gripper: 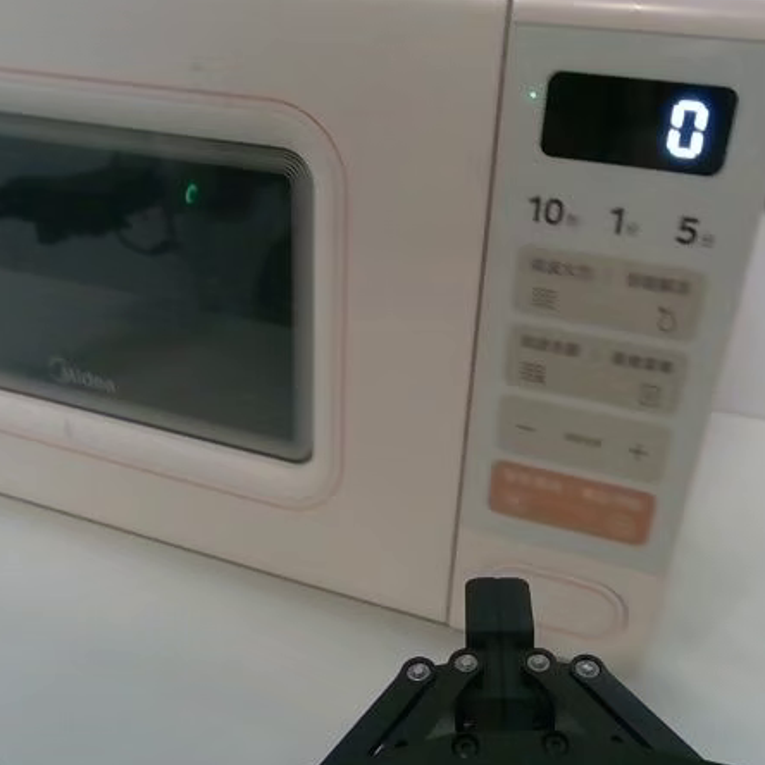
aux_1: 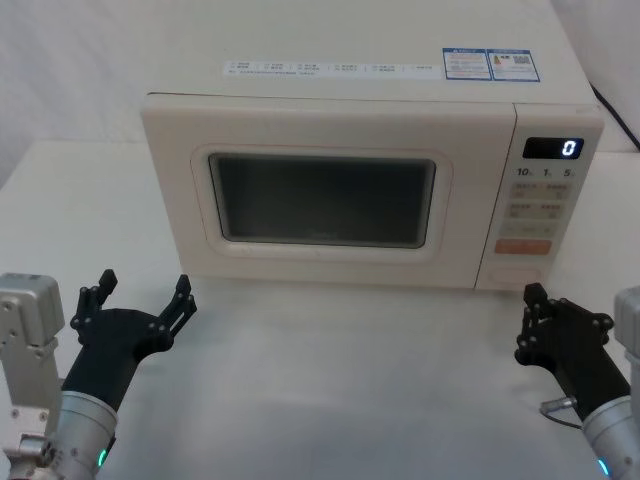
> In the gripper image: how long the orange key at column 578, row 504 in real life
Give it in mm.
Around 62 millimetres
